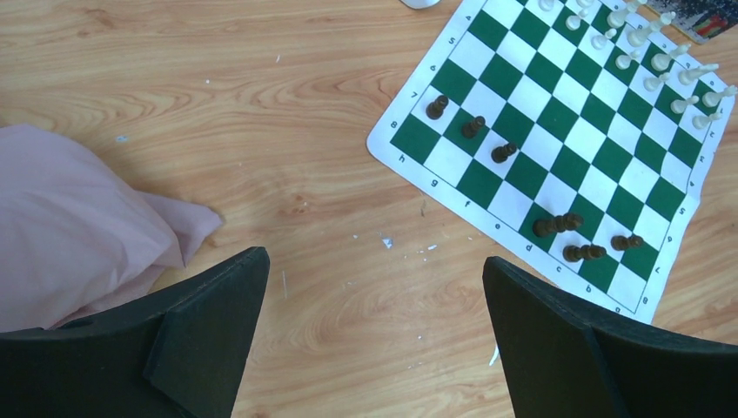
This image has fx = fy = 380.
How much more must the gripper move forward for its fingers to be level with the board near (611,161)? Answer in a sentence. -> Depth-wise, along the approach, the board near (611,161) lies in front of the fingers by 21.9 cm.
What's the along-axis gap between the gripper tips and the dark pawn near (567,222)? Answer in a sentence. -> In the pointing direction, the distance still to close between the jaws and the dark pawn near (567,222) is 12.1 cm.
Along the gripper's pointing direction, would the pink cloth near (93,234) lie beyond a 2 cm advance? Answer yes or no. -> yes
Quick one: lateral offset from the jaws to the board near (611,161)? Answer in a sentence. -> In the left-right direction, the board near (611,161) is displaced from the claw by 24.8 cm right.
